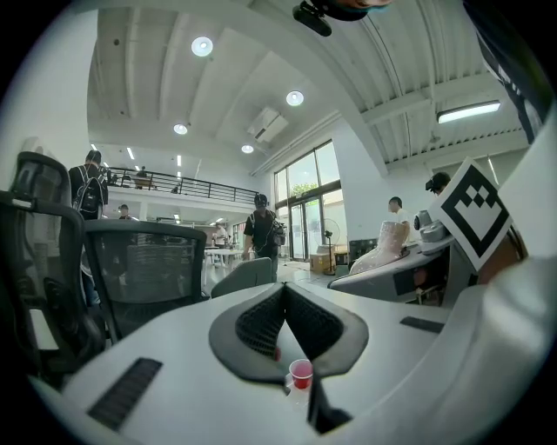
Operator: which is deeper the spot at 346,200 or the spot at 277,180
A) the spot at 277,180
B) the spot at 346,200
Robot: A
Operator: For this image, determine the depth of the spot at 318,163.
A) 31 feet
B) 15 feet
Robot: B
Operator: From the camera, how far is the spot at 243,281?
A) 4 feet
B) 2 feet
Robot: B
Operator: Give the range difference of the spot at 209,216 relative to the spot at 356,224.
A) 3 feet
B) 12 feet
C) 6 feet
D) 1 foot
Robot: C
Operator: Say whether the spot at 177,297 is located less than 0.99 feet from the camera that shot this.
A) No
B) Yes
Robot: A
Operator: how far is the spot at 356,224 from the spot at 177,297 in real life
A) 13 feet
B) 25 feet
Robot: A
